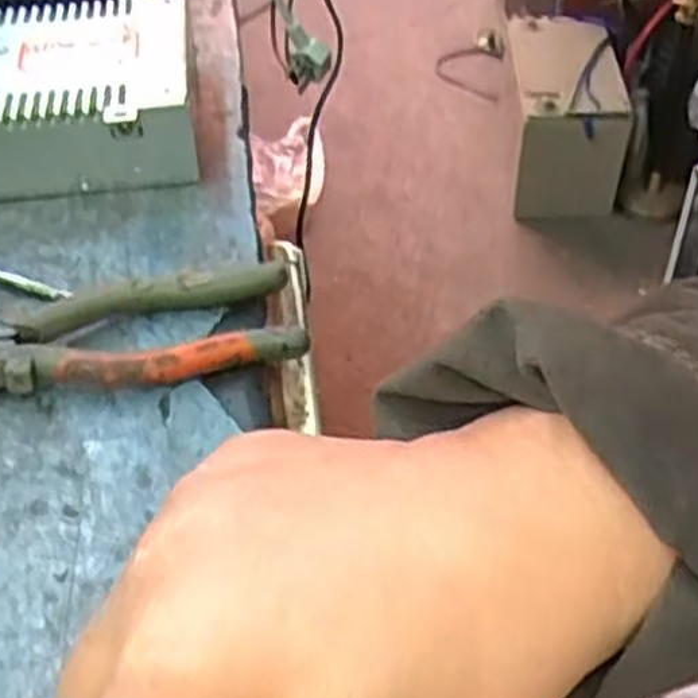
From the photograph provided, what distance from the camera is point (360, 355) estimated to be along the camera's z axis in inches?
62.33

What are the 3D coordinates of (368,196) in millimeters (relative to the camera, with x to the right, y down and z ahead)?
(35, -282, 1831)

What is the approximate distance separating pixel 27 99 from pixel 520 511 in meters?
0.372

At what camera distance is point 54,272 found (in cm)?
47.0

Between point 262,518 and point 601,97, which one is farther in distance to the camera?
point 601,97

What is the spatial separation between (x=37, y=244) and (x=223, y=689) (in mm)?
341

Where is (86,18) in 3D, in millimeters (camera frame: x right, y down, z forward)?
(-145, -183, 542)

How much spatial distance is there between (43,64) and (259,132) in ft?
4.583

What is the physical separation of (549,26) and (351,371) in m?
0.766

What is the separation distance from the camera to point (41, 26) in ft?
1.759

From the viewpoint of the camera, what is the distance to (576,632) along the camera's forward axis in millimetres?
209

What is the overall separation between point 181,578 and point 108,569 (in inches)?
6.52

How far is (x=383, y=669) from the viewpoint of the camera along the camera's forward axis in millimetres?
198

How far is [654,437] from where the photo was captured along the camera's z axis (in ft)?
0.691

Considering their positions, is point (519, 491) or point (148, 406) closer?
point (519, 491)

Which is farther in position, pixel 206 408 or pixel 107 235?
pixel 107 235

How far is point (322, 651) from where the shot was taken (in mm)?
198

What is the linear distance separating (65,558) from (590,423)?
0.223 m

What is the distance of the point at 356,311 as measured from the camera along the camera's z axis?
1.612 meters

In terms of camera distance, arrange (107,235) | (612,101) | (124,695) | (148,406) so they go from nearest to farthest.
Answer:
(124,695), (148,406), (107,235), (612,101)

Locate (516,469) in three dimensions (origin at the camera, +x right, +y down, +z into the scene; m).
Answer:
(0.038, 0.027, 0.226)

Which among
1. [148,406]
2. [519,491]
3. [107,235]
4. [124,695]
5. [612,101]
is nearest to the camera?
[124,695]

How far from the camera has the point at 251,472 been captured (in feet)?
0.779
